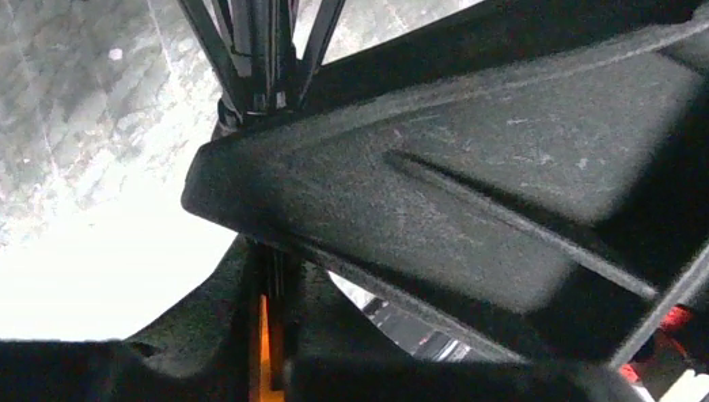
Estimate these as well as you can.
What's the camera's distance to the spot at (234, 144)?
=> 96 mm
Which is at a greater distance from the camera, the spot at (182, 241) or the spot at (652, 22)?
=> the spot at (182, 241)
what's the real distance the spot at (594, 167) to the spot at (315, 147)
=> 47 mm
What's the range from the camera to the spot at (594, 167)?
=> 101 mm
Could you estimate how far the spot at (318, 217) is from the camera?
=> 103 mm
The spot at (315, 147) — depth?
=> 97 mm
